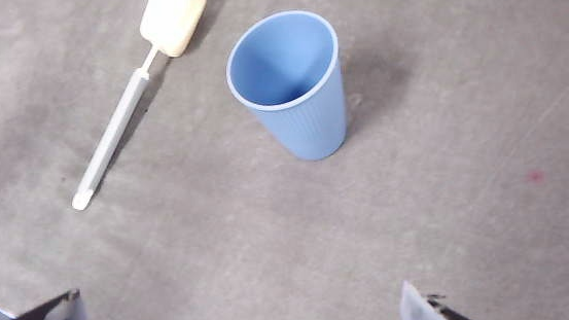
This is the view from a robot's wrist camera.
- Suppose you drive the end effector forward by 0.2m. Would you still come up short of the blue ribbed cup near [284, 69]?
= Yep
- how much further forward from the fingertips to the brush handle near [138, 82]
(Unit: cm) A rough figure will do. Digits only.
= 40
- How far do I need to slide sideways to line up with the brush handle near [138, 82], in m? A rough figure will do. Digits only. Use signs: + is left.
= 0.12
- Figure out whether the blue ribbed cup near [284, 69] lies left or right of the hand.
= right
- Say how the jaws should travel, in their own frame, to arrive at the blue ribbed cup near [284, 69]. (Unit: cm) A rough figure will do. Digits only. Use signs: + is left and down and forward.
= -3, -4, 29
